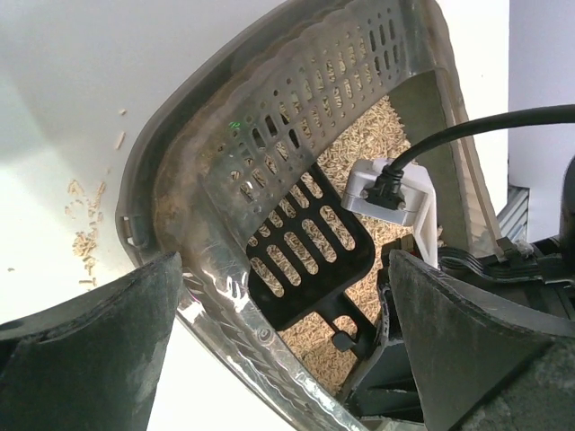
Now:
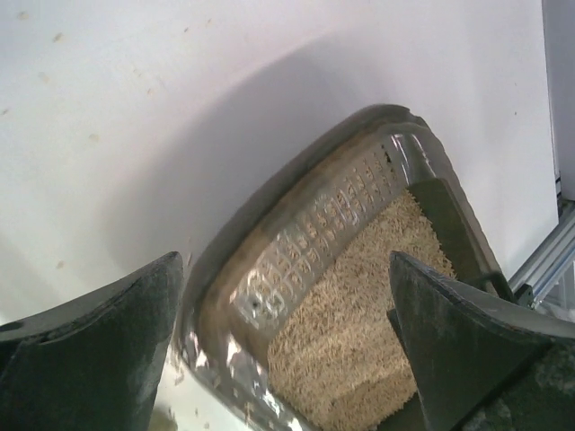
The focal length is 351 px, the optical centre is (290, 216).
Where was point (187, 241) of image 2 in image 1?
[131, 107]
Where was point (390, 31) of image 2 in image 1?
out of view
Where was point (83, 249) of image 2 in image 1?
out of view
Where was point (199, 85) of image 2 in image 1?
out of view
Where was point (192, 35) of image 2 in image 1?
out of view
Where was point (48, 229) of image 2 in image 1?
out of view
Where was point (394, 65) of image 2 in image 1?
out of view
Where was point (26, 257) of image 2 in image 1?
out of view
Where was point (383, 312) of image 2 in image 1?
hidden
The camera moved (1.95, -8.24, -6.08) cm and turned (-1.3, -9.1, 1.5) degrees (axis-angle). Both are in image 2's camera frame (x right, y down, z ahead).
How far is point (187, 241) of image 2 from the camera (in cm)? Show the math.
In image 1: (131, 107)
Lens distortion: small
Corrected for the turn = (131, 107) rotated by (1.3, 9.1, -1.5) degrees = (191, 108)
Shift in y = 108 - 241 = -133 px
Pixels from centre = 108 - 216 = -108 px
Depth = (focal length × move down - pixels from centre × move ahead) / shift = (351 × (-8.24) - (-108) × (-6.08)) / (-133) = (-2892.24 - 656.64) / (-133) = -3548.88 / (-133) = 26.7 cm
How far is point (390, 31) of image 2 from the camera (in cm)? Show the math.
In image 1: out of view, so can't triangulate
Depth ≈ 32.6 cm
